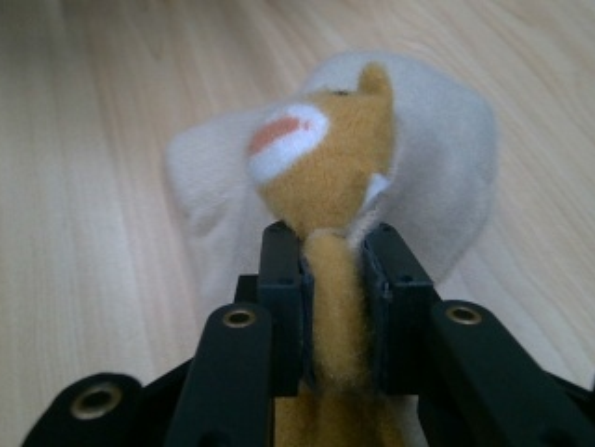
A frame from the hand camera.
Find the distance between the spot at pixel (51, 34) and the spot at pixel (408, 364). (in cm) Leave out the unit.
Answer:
30.8
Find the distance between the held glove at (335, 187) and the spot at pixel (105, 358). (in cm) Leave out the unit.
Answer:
14.1
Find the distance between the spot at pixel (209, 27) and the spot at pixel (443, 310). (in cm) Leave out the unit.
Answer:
25.8
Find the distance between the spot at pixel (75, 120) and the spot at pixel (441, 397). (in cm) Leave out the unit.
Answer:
24.6
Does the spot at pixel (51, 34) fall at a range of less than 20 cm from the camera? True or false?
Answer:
False
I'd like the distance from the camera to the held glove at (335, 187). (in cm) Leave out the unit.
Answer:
9.6
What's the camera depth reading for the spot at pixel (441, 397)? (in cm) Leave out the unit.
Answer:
6.8
